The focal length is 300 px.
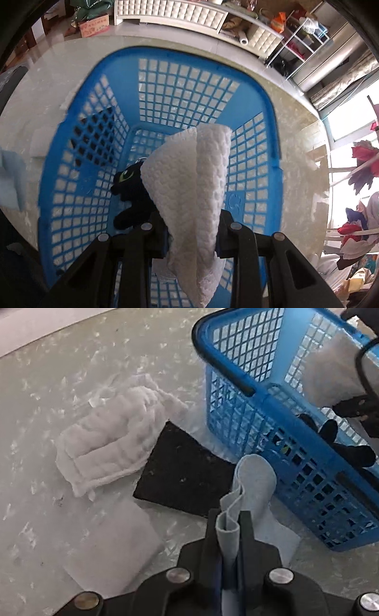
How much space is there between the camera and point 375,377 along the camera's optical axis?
5.67 inches

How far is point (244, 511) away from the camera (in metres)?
0.121

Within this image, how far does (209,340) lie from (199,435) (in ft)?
0.405

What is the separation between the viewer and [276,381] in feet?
1.224

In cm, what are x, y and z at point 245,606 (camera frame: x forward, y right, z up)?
(7.2, 1.4, -3.9)

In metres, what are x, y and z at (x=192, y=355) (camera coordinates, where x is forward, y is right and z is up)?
(0.400, 0.002, 0.151)

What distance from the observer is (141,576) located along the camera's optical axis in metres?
0.253

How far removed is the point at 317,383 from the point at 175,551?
7.65 inches

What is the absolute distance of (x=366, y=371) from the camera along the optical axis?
14.4 centimetres

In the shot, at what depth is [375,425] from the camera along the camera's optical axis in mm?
142

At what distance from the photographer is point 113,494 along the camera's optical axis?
293 mm

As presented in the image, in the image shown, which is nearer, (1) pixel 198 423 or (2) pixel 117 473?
(2) pixel 117 473

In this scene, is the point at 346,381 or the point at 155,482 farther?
the point at 155,482

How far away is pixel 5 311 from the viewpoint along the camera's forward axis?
1.112 m

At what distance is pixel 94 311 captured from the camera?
1122 mm

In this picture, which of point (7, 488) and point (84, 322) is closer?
point (7, 488)

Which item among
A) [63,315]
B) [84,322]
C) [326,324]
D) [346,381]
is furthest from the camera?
[63,315]

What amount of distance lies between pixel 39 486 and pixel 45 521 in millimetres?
41

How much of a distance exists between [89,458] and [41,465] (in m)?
0.065

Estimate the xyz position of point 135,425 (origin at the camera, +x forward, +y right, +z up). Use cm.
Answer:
(30.8, -5.8, 3.8)

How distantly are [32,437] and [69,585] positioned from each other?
17.9cm

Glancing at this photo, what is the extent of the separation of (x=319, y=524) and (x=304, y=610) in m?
0.214

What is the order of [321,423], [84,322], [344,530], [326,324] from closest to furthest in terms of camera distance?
1. [344,530]
2. [326,324]
3. [321,423]
4. [84,322]
